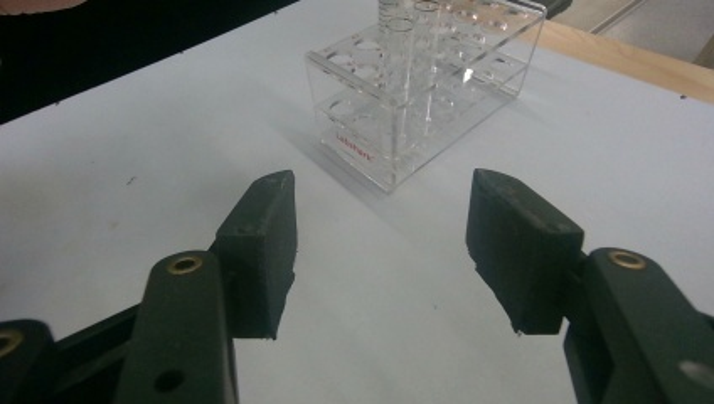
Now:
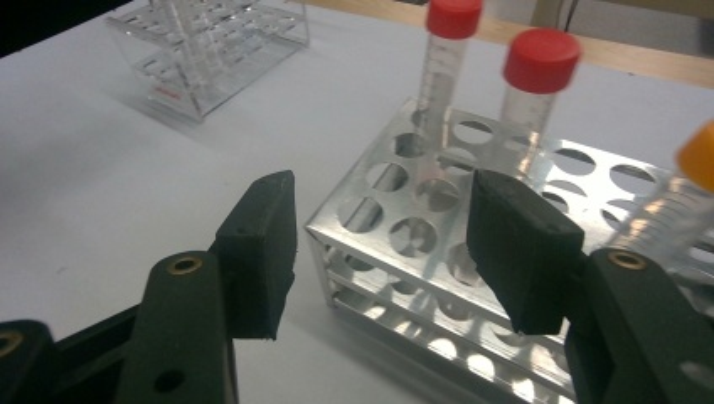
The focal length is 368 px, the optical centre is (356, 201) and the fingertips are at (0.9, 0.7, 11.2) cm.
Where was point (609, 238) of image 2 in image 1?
out of view
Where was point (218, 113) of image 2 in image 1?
[410, 182]
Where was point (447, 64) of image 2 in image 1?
out of view
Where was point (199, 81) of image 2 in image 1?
[404, 146]
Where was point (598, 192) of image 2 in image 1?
out of view
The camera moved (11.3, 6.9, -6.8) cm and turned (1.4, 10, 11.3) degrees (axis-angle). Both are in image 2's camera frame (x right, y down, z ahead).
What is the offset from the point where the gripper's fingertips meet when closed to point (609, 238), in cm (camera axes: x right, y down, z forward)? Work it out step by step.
Match in image 1: out of view, so can't triangulate
Estimated depth ≈ 11.3 cm
Right of the camera = (x − centre x) × depth / focal length = (609 − 356) × 11.3 / 368 = 7.8 cm
Down from the camera = (y − centre y) × depth / focal length = (238 − 201) × 11.3 / 368 = 1.1 cm
From the fingertips = (right, down, depth) − fingertips = (7.8, 1.1, 11.3) − (0.9, 0.7, 11.2) = (6.9, 0.4, 0.1) cm
Is that point where the fingertips would close? no
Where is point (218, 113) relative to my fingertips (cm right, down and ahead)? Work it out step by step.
Match in image 1: (410, 182)
Lens distortion: small
Corrected for the turn = (410, 182) rotated by (-1.4, -10, -11.3) degrees = (342, 187)
Disparity in x = 342 − 218 = 124 px
Pixels from centre = 342 − 356 = -14 px
Depth = (focal length × move right − pixels from centre × move ahead) / disparity = (368 × 11.3 − (-14) × (-6.8)) / 124 = (4158.4 − 95.2) / 124 = 4063.2 / 124 = 32.8 cm
Right of the camera ≈ -12.4 cm
Down from the camera ≈ -7.9 cm
From the fingertips = (right, down, depth) − fingertips = (-12.4, -7.9, 32.8) − (0.9, 0.7, 11.2) = (-13.3, -8.6, 21.6) cm
Is that point where the fingertips would close? no
